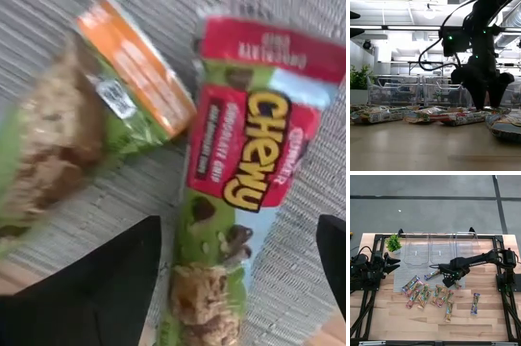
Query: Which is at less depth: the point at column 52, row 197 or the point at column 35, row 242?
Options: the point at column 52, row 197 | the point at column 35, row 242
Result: the point at column 52, row 197
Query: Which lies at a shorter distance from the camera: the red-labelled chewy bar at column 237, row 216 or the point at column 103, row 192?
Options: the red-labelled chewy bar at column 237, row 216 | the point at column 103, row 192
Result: the red-labelled chewy bar at column 237, row 216
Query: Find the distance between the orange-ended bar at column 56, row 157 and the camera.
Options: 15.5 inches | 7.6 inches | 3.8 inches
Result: 3.8 inches
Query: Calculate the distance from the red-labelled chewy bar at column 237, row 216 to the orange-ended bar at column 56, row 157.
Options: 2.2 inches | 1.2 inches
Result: 2.2 inches
